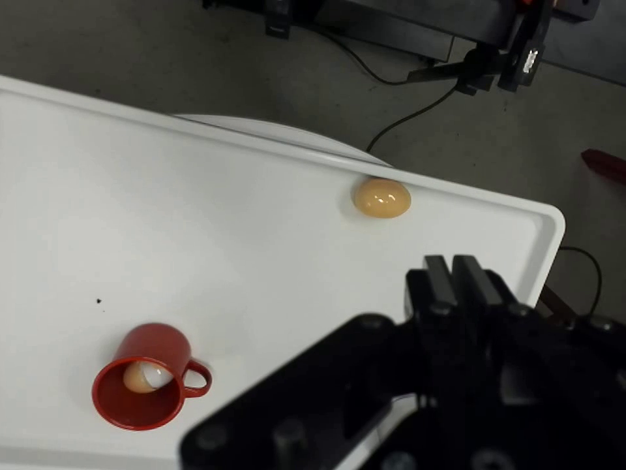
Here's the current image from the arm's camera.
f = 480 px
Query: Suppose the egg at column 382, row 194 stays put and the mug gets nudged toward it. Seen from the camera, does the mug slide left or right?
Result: Right
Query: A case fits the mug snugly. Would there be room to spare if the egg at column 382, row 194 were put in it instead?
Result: Yes
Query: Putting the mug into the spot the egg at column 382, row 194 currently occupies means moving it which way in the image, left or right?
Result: Right
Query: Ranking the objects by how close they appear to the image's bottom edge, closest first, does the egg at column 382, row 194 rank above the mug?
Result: No
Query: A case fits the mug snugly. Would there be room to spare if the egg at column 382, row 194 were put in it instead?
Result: Yes
